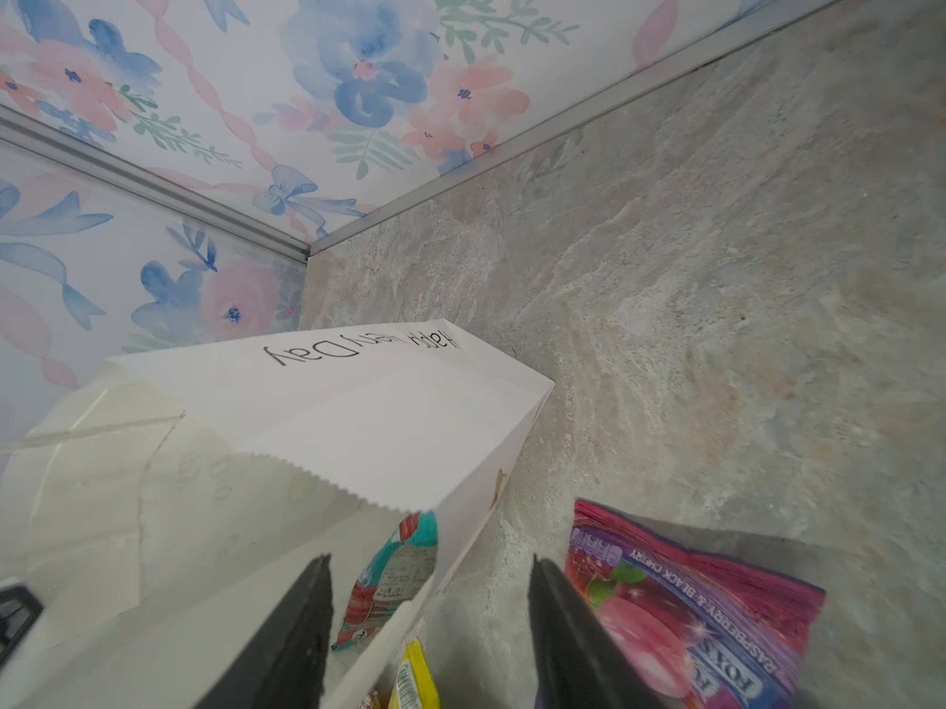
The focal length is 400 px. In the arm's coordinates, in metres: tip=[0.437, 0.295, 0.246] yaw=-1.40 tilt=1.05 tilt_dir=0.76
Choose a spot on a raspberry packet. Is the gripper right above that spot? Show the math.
Raspberry packet: at (707, 621)
Where the gripper would land: (439, 581)
Error right in the image ≈ 0.010 m
Error up in the image ≈ -0.035 m
Image right, in the arm's axes = (cos(yaw), sin(yaw)) = (cos(-1.40), sin(-1.40)) = (0.170, -0.985)
Image up, in the arm's axes = (-sin(yaw), cos(yaw)) = (0.985, 0.170)
Move = error right × image right + error up × image up = 0.010 × (0.170, -0.985) + (-0.035) × (0.985, 0.170) = (-0.033, -0.016) m
Target = tip + move = (0.437, 0.295) + (-0.033, -0.016) = (0.404, 0.279) m
Distance to move = √((-0.033)² + (-0.016)²) = 0.037 m
Lined up (within 0.02 m)? 0.037 ≥ 0.02, so no
